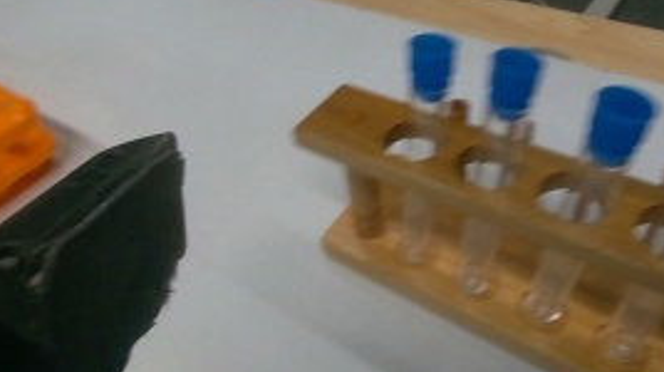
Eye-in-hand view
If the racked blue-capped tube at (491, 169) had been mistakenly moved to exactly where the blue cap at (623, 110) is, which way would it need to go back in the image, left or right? left
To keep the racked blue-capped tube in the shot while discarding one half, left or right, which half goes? left
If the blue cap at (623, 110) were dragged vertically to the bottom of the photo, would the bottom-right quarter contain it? yes
